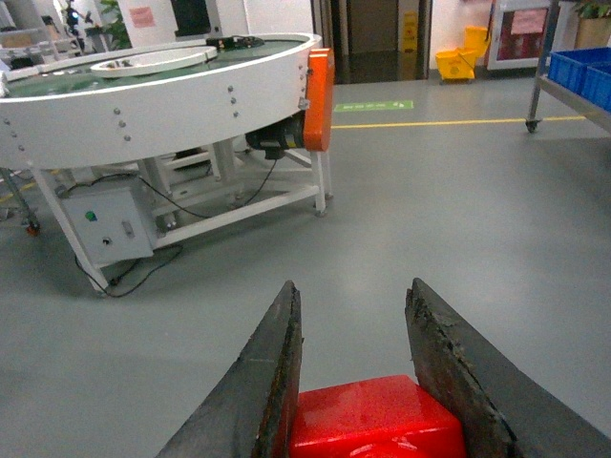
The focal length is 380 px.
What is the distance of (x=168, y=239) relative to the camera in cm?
174.3

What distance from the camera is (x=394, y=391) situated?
8.4 cm

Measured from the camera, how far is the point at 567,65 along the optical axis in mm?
2297

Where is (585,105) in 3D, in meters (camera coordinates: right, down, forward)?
(1.482, -0.719, 2.053)

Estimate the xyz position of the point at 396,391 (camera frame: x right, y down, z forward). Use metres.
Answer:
(0.019, 0.034, 0.084)

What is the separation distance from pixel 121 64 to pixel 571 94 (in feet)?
8.356

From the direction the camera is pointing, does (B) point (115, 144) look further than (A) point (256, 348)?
Yes

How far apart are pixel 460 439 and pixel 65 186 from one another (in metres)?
1.821

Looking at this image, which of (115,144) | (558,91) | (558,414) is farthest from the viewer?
(558,91)

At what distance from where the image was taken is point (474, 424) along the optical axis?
67 millimetres

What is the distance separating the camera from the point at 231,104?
1.409m

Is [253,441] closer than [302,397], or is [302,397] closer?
[253,441]

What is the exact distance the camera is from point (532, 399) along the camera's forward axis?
0.201 ft

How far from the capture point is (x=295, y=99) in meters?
1.640

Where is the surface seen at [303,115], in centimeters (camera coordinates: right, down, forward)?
(-3.7, -55.3, 173.1)

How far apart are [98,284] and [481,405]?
1.881m

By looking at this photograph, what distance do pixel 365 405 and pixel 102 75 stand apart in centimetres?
214.2

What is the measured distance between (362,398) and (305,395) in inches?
0.62

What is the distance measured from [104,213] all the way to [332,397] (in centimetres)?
165.7

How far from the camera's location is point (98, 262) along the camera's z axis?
1.625 metres

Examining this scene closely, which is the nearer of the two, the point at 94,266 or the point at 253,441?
the point at 253,441

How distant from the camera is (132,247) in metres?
1.613

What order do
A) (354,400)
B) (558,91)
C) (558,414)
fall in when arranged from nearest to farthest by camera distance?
1. (558,414)
2. (354,400)
3. (558,91)
